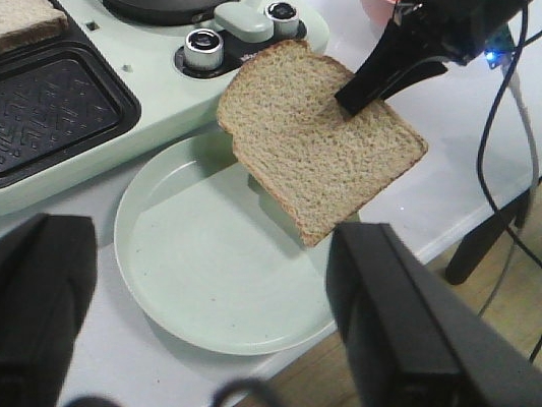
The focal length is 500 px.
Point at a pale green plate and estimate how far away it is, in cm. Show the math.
Location: (215, 264)
Edge pixels: (138, 173), (300, 342)
Size in the image = √((300 - 138)² + (342 - 173)²) = 234 px
Actual size ≈ 17.2 cm
Distance from the camera = focal length × actual size / size in the image = 500 × 17.2 / 234 = 36.8 cm
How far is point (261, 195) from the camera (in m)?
0.41
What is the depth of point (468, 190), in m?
0.43
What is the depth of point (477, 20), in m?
0.30
